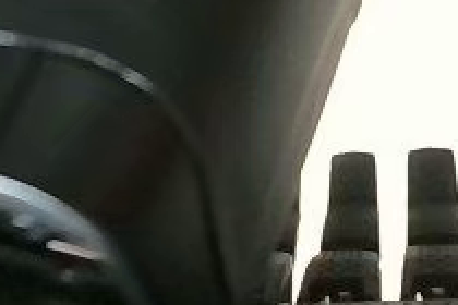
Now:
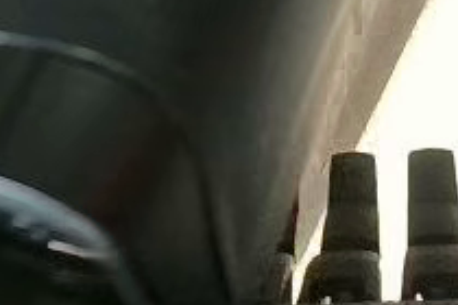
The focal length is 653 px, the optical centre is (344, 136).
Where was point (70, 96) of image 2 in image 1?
on the gripper
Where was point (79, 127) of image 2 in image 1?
on the gripper
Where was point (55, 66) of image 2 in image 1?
on the gripper
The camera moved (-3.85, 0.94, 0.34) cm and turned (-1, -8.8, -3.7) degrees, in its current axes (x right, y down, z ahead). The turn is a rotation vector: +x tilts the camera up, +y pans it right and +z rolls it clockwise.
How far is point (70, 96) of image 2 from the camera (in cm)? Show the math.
Same point in image 1: it moves with the camera, so can't triangulate
Depth by eye ≈ 5.2 cm
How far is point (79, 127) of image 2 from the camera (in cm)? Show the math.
Same point in image 1: it moves with the camera, so can't triangulate
Depth by eye ≈ 5.2 cm
